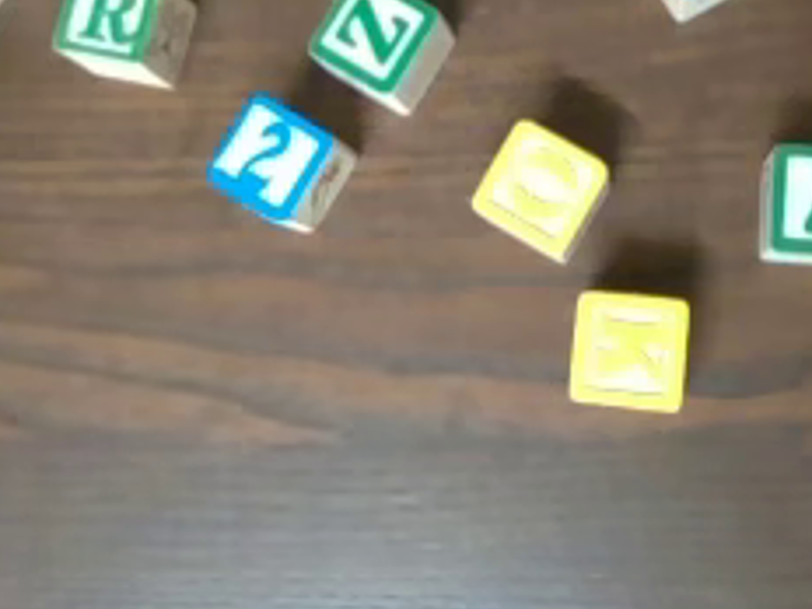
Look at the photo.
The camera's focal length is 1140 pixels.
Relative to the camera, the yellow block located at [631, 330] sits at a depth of 311 mm.
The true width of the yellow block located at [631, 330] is 29 mm.
